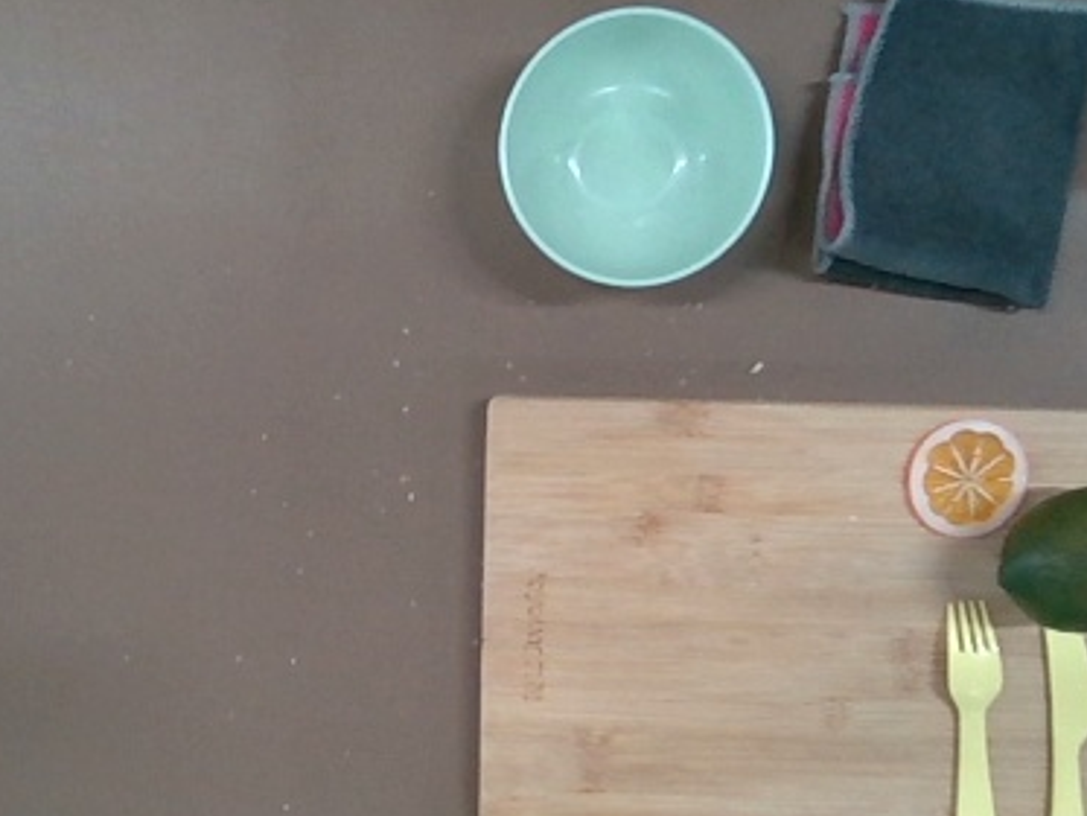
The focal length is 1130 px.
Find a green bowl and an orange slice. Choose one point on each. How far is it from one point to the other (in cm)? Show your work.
Green bowl: pixel (636, 138), depth ≈ 53.1 cm
Orange slice: pixel (966, 476), depth ≈ 54.1 cm
Difference in the image plane ≈ 22.6 cm
Depth difference = 54.1 − 53.1 = 1.0 cm
Straight-line distance = √(difference in the image plane² + depth difference²) = √(22.6² + 1.0²) = 22.6 cm
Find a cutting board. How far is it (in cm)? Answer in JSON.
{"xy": [721, 590], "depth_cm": 56.1}
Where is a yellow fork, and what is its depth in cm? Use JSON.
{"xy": [974, 663], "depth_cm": 54.8}
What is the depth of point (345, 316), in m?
0.567
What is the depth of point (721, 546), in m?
0.557
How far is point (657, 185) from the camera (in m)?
0.534
